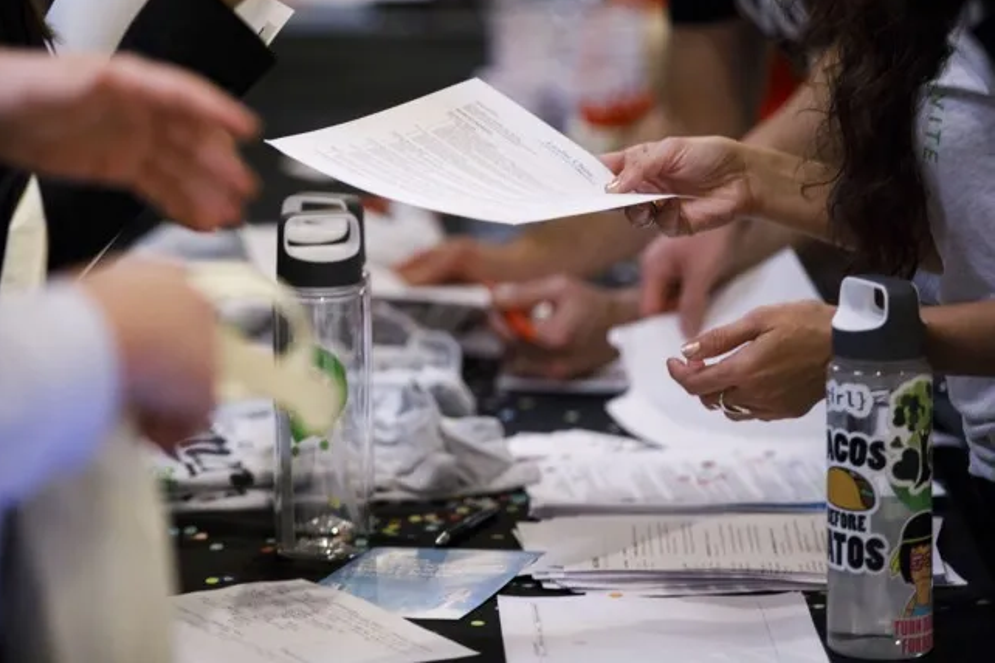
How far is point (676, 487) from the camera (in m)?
4.14
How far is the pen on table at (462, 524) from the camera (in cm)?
401.3
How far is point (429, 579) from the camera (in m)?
3.90
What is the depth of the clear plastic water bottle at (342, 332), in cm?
397.1
